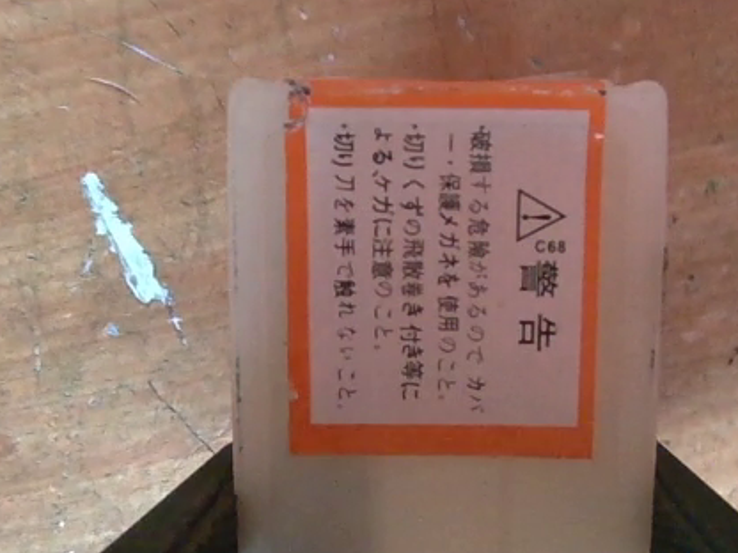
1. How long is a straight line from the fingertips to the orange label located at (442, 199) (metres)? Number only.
0.043
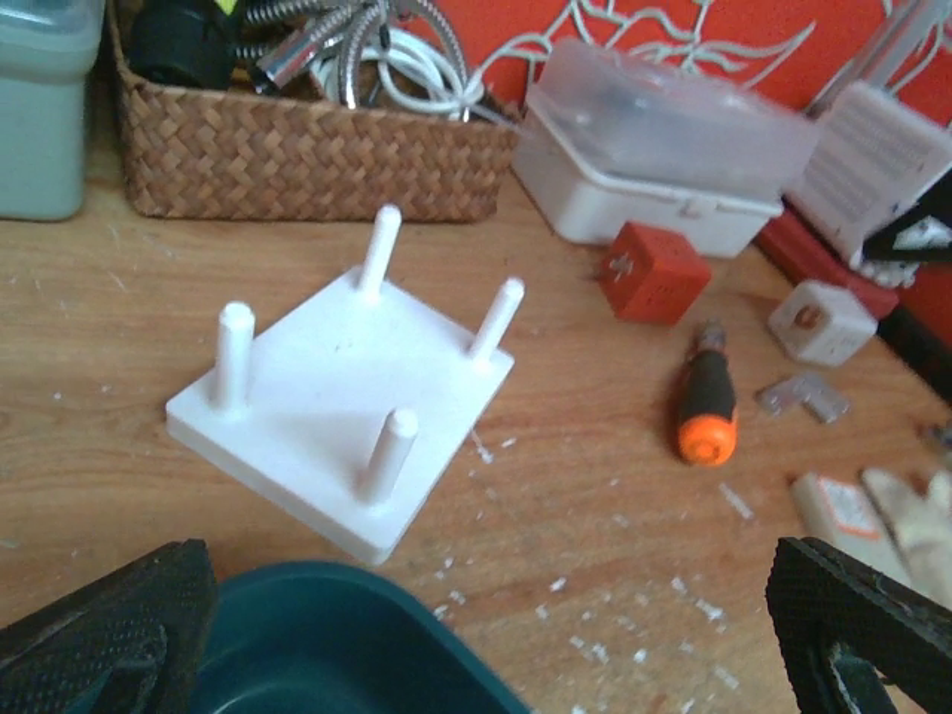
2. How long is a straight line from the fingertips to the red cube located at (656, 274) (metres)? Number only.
0.383
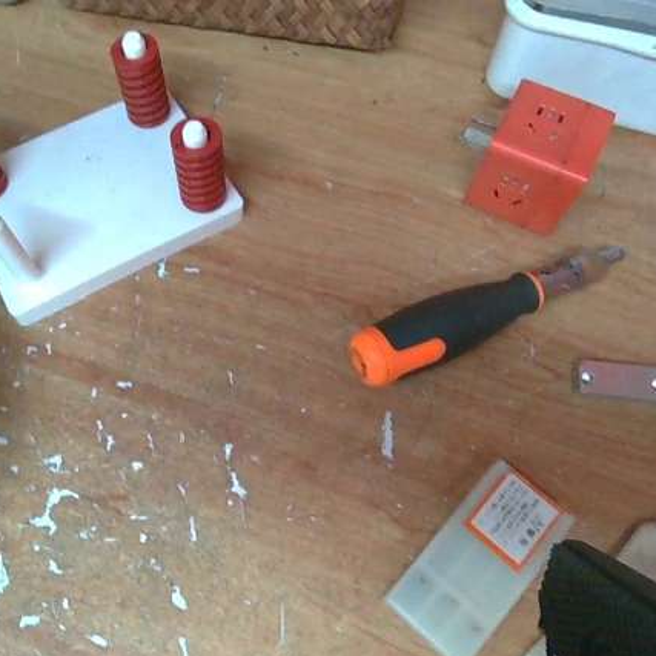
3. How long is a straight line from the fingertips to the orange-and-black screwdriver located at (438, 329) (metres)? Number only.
0.253
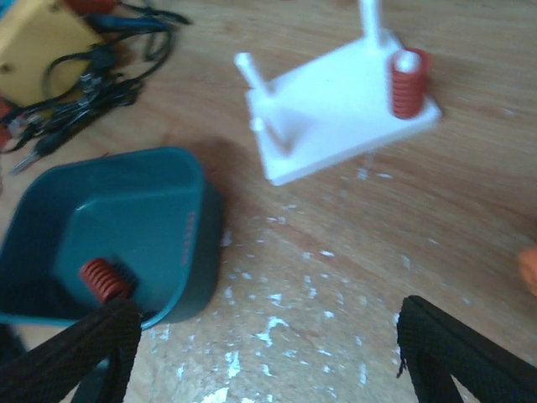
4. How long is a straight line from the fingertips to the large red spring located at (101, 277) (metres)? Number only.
0.287
